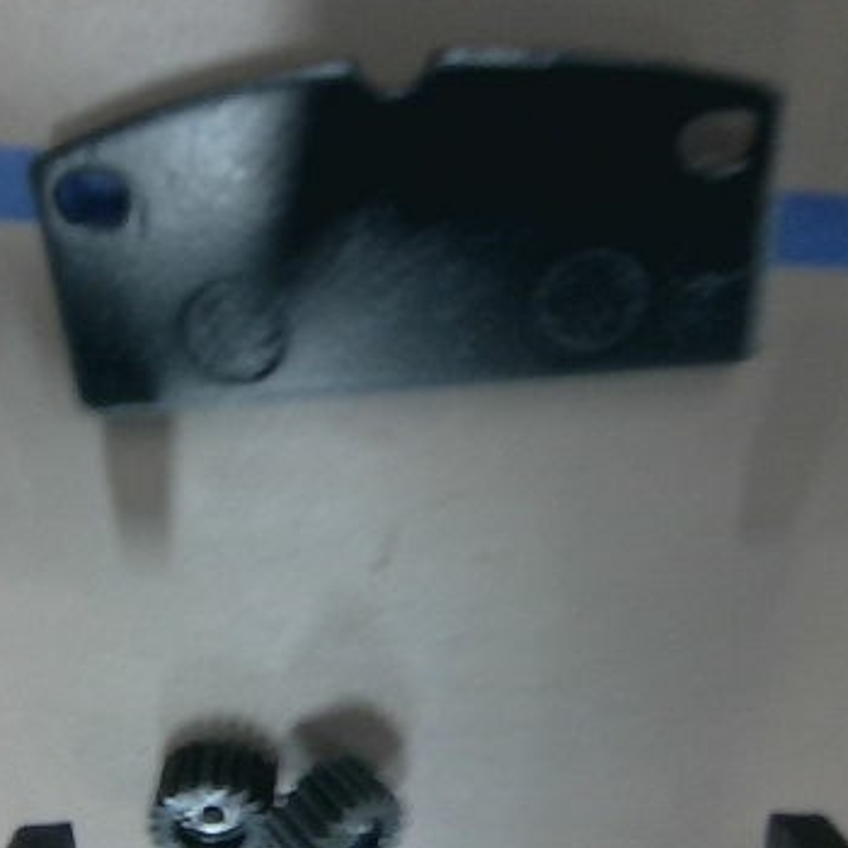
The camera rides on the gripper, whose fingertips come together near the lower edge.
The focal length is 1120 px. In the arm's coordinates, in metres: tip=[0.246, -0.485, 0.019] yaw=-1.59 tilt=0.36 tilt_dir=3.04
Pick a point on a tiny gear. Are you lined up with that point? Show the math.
Tiny gear: at (333, 824)
Spot straight below the gripper: (406, 698)
Gap right in the picture ≈ -0.013 m
Gap up in the picture ≈ -0.015 m
Picture right, in the arm's axes = (cos(yaw), sin(yaw)) = (cos(-1.59), sin(-1.59)) = (-0.019, -1.000)
Picture up, in the arm's axes = (-sin(yaw), cos(yaw)) = (1.000, -0.019)
Move = gap right * picture right + gap up * picture up = -0.013 * (-0.019, -1.000) + (-0.015) * (1.000, -0.019) = (-0.015, 0.013) m
Goal = tip + move = (0.246, -0.485) + (-0.015, 0.013) = (0.231, -0.472) m
Length of the move = sqrt((-0.015)^2 + 0.013^2) = 0.01985 m
Lined up (within 0.02 m)? 0.01985 < 0.02, so yes
